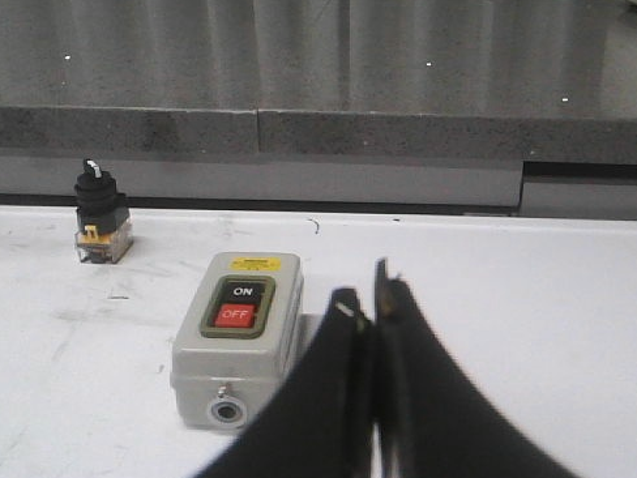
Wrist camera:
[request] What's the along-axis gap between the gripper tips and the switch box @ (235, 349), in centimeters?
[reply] The switch box @ (235, 349) is 17 cm ahead.
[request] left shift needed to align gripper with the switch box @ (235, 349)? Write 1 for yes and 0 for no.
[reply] 1
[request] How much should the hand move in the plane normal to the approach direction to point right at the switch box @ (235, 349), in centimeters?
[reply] Go 7 cm to the left and 13 cm down.
